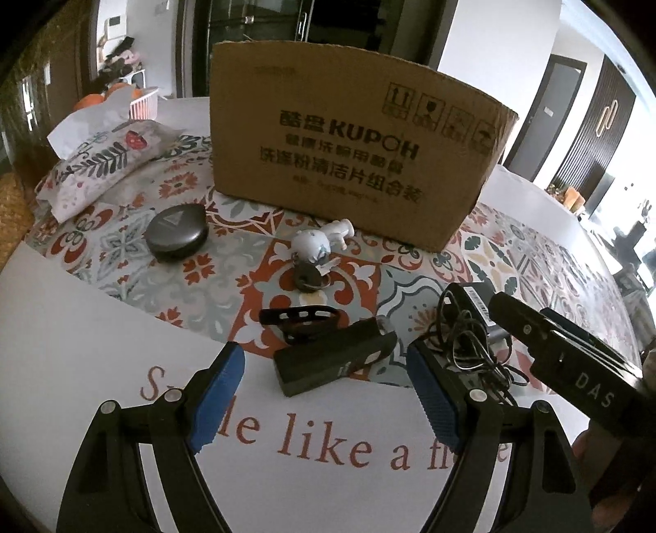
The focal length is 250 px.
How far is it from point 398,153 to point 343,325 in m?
0.13

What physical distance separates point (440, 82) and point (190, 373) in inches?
9.44

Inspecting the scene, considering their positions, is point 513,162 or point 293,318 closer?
point 293,318

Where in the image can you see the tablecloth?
(102,349)

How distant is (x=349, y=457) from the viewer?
0.385 ft

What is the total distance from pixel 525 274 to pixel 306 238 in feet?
0.90

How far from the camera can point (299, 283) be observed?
17.7 centimetres

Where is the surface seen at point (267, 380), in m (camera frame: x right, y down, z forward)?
(-0.034, 0.061, 0.139)

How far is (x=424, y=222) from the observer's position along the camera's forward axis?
198mm

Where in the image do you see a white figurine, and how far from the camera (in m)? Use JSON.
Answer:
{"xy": [323, 242], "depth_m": 0.183}

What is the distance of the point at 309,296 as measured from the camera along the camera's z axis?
179mm

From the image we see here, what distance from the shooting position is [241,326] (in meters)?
0.16

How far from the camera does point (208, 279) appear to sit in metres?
0.17

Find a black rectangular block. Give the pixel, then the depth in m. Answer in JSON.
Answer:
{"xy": [333, 361], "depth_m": 0.126}

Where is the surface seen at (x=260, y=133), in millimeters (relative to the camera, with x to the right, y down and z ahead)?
(-51, -114, 169)

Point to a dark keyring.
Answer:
(307, 276)

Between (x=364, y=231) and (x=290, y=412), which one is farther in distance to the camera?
(x=364, y=231)

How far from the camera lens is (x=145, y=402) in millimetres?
113

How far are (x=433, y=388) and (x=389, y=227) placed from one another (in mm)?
158

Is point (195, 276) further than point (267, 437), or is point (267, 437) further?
point (195, 276)

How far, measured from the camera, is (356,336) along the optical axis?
0.14 metres
